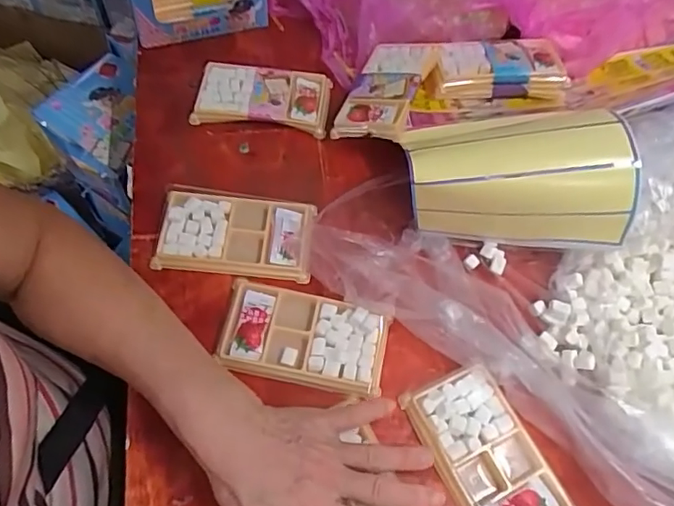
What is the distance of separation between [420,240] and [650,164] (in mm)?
210

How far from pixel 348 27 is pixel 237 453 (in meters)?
0.495

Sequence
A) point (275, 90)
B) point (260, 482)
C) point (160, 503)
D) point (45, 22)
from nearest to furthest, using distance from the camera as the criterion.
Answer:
point (260, 482) → point (160, 503) → point (275, 90) → point (45, 22)

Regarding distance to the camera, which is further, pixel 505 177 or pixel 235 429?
pixel 505 177

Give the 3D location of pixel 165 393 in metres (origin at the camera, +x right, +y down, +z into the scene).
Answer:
(-0.112, 0.092, 0.357)

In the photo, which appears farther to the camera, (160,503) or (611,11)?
(611,11)

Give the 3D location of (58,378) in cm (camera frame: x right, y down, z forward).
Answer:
(-23.4, 10.6, 45.9)

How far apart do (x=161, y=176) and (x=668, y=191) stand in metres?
0.463

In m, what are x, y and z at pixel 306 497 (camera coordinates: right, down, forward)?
(-0.020, 0.161, 0.361)

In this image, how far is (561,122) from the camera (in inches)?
18.29

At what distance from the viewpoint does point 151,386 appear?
0.362 m

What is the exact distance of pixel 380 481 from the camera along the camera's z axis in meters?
0.377

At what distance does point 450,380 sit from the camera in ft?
1.456

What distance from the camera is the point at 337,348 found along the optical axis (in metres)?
0.449

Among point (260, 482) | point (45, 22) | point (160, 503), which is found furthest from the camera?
point (45, 22)

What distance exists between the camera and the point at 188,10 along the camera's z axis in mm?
598

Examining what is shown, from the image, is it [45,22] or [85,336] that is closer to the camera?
[85,336]

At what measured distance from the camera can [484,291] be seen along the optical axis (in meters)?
0.467

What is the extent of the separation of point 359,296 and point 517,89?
0.290m

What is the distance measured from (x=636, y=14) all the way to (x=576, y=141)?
255 millimetres

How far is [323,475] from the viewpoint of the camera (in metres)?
0.372

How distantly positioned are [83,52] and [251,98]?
83.6 centimetres

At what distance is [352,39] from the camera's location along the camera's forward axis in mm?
626
